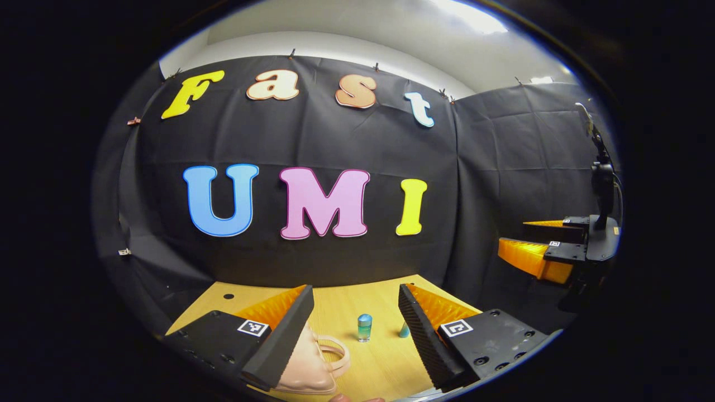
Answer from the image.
Estimate depth: pixel (347,132).
=> 65.8 centimetres
Quick one: depth of pixel (424,144)?
=> 80.5 centimetres
Quick one: depth of pixel (389,200)?
=> 74.3 centimetres
Identify whichever of pixel (285,185) and pixel (411,138) lies farther from the camera.
=> pixel (411,138)
